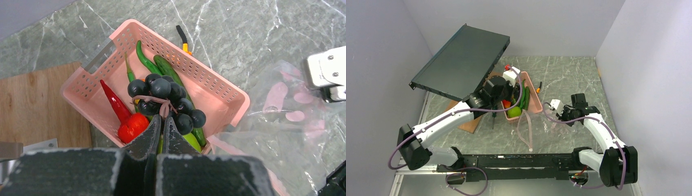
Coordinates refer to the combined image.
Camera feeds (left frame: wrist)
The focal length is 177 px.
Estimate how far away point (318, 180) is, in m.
0.352
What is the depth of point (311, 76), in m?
0.207
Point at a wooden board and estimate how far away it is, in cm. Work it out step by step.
Location: (37, 106)
Opposite edges: (46, 68), (46, 140)
Size in the image = 140 - 68 = 72 px
Real size ≈ 16.7 cm
Depth = focal length * real size / size in the image = 177 * 16.7 / 72 = 41.1 cm
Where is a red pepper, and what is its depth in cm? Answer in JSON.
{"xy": [122, 114], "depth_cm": 36.9}
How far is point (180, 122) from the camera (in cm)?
15.0
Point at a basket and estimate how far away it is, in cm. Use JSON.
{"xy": [211, 81], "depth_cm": 35.8}
